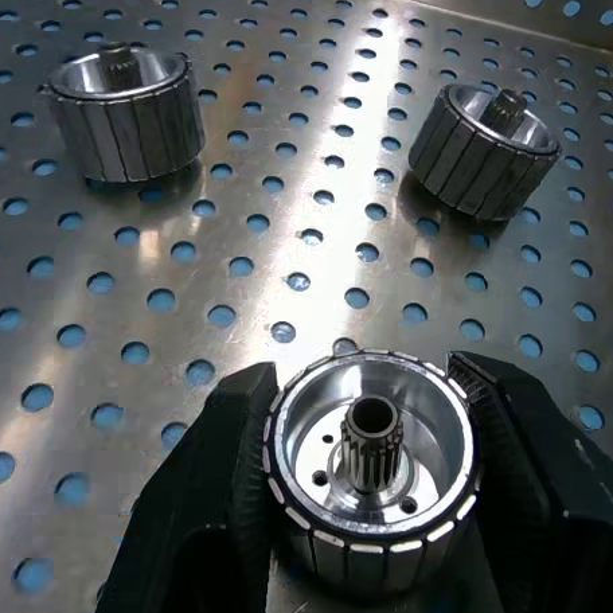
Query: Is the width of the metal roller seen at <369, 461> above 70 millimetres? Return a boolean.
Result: False
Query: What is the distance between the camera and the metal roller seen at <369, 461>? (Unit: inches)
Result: About 3.4 inches
